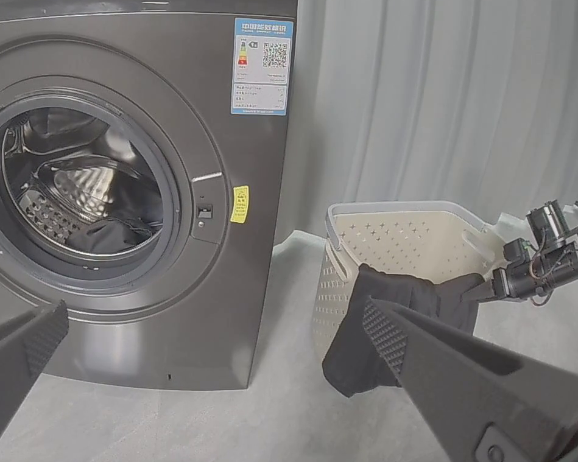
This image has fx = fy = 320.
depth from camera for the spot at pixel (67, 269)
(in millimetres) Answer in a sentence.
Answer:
The spot at pixel (67, 269) is at a depth of 461mm.
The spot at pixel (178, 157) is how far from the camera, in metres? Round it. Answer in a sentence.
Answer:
In this image, the depth of the spot at pixel (178, 157) is roughly 0.37m.
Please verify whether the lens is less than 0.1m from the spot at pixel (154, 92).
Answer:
No
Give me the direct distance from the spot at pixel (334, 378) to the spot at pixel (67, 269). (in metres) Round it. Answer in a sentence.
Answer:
The spot at pixel (334, 378) and the spot at pixel (67, 269) sit about 0.52m from each other.
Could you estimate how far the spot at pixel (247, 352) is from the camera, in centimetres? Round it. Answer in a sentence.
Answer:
The spot at pixel (247, 352) has a depth from the camera of 61cm.
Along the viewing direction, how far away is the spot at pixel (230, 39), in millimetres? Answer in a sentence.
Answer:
From the viewpoint of this photo, the spot at pixel (230, 39) is 298mm away.
